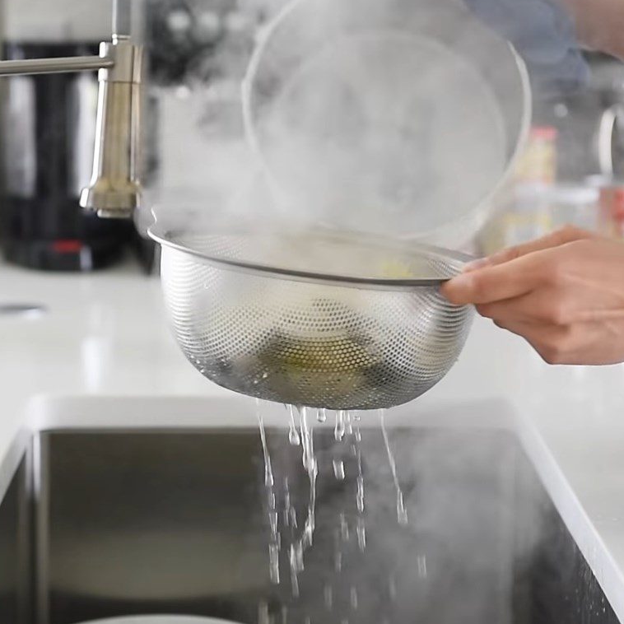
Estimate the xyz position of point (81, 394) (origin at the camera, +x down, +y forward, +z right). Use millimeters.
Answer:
(85, 1181, -237)

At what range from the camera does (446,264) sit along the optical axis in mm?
1018

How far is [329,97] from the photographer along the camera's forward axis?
1476mm

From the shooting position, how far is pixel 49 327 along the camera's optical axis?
1.47 meters

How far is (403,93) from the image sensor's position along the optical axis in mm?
1467

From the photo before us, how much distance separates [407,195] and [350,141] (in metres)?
0.11

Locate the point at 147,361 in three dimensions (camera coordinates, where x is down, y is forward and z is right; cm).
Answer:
(6, 133, -19)

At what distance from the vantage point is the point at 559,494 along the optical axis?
97 centimetres

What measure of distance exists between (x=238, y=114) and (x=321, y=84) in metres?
0.35

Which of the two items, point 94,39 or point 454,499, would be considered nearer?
point 454,499

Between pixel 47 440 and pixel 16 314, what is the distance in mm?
387

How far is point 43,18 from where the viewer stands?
6.86 feet

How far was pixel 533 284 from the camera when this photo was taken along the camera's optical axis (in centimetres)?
77

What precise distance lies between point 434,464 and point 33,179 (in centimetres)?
98

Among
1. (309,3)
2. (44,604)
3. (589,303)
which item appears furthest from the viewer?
(309,3)

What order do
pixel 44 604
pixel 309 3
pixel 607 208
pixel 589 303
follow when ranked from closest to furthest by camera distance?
pixel 589 303
pixel 44 604
pixel 309 3
pixel 607 208

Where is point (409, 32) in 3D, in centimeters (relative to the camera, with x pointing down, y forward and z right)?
(-35, 144, 12)

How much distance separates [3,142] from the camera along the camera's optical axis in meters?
2.08

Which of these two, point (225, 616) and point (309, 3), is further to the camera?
point (309, 3)

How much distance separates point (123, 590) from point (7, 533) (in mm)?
175

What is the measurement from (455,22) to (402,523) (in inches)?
24.4

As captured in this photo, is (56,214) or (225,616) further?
(56,214)

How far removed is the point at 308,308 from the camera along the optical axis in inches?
32.8
